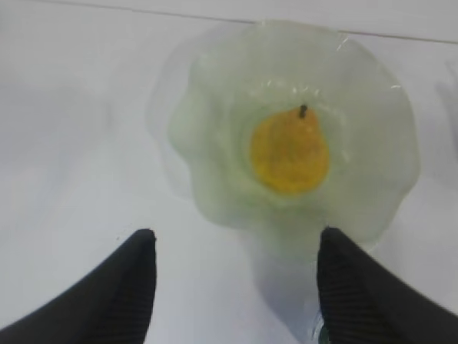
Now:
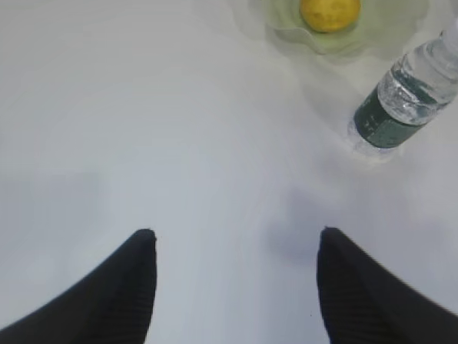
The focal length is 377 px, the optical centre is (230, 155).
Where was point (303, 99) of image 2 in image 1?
[250, 301]
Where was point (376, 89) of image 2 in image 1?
out of view
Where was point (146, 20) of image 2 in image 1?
[34, 192]
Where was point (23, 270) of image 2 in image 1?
out of view
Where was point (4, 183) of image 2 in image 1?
out of view
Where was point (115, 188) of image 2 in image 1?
out of view
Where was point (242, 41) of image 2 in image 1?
[170, 213]
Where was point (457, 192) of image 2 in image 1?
out of view
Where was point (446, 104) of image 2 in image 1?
out of view
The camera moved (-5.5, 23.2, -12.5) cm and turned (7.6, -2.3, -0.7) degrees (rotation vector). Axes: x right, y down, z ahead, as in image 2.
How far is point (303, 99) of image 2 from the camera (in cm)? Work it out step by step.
Match in image 1: (250, 301)
Lens distortion: small
Corrected for the turn = (250, 301) rotated by (-7.6, 2.3, 0.7) degrees = (265, 363)
Parallax in y = 363 - 99 = 264 px
Pixels from centre = 363 - 155 = 208 px
Depth = (focal length * move down - pixels from centre * move ahead) / parallax = (377 * 23.2 - 208 * (-12.5)) / 264 = (8746.4 - (-2600)) / 264 = 11346.4 / 264 = 43.0 cm
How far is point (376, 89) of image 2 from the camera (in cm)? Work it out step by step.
Match in image 1: out of view, so can't triangulate
Estimated depth ≈ 35.5 cm
